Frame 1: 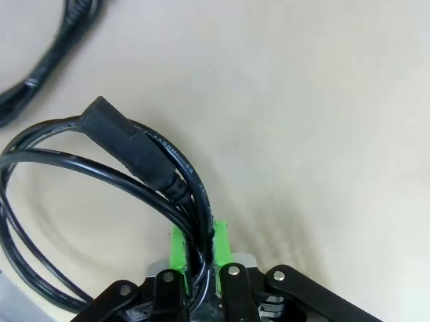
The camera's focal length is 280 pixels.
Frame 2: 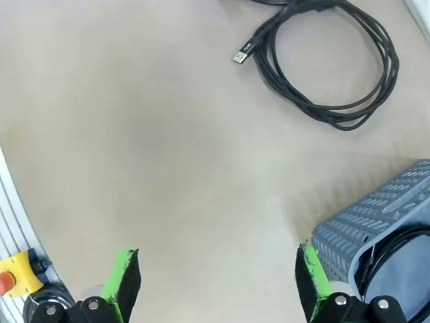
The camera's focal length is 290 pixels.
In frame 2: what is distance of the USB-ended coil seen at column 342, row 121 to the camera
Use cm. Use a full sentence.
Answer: By my estimate, the USB-ended coil seen at column 342, row 121 is 30.9 centimetres from the camera.
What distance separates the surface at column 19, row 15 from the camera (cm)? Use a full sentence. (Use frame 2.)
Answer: From where the picture was taken, the surface at column 19, row 15 is about 31.9 centimetres away.
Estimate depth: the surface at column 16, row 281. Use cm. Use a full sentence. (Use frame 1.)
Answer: The distance from the camera to the surface at column 16, row 281 is 23.6 centimetres.
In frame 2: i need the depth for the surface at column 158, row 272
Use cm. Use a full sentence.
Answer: The camera is separated from the surface at column 158, row 272 by 31.7 centimetres.
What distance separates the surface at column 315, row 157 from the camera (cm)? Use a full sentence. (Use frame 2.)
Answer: The distance between the lens and the surface at column 315, row 157 is 31.9 centimetres.
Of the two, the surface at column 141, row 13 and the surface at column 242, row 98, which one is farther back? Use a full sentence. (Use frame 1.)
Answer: Between the surface at column 141, row 13 and the surface at column 242, row 98, the object deeper in the scene is the surface at column 242, row 98.
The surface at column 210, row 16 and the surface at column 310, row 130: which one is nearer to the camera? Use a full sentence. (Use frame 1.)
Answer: Of the surface at column 210, row 16 and the surface at column 310, row 130, the one in front from the camera's view is the surface at column 210, row 16.
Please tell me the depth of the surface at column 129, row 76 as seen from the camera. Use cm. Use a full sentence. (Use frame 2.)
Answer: The surface at column 129, row 76 has a depth from the camera of 31.8 centimetres.
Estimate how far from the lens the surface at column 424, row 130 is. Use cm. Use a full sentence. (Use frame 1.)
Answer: The depth of the surface at column 424, row 130 is 20.1 centimetres.
